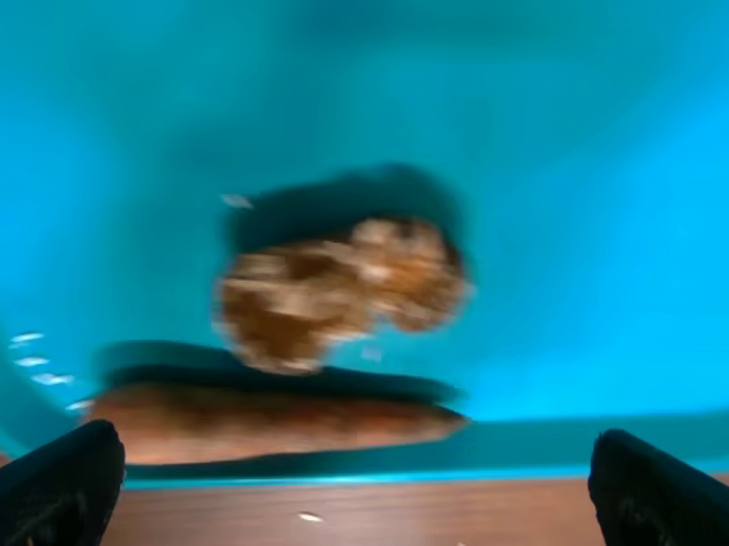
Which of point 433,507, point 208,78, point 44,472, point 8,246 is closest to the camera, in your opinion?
point 44,472

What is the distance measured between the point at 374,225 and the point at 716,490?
0.288 feet

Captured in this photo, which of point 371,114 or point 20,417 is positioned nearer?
point 371,114

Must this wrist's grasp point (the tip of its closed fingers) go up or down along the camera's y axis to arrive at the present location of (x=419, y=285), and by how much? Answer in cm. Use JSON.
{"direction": "up", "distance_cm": 3.0}

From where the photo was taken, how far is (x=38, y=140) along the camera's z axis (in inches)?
5.17

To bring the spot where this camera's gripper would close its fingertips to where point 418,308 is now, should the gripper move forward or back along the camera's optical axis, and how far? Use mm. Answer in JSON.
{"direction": "forward", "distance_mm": 44}

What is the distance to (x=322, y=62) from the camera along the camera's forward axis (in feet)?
0.407

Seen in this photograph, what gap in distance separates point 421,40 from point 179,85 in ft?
0.205

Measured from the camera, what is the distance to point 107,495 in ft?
0.294

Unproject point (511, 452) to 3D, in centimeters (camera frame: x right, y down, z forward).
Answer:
(5.3, 6.5, 17.9)

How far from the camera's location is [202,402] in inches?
6.26

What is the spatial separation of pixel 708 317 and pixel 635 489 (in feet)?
0.356

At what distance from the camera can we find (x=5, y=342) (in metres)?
0.161

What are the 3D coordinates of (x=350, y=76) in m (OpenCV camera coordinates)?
(-0.004, -0.050, 0.126)

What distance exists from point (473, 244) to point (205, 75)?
88 millimetres

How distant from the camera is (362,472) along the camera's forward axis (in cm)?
17.4

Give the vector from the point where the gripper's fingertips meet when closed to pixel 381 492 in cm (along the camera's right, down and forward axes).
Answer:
(0.9, 5.8, 11.1)

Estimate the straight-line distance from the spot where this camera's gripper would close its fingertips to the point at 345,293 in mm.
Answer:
46

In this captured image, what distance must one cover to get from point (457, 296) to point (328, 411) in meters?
0.060

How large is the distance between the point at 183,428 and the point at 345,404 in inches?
2.06

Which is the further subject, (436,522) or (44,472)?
(436,522)

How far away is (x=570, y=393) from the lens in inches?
6.98

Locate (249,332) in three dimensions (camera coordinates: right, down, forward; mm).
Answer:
(-31, 16, 133)

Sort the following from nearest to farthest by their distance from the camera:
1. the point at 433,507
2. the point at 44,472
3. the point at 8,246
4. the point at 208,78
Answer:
the point at 44,472
the point at 208,78
the point at 8,246
the point at 433,507

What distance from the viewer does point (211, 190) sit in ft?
0.457

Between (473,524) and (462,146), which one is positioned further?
(473,524)

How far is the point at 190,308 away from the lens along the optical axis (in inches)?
6.20
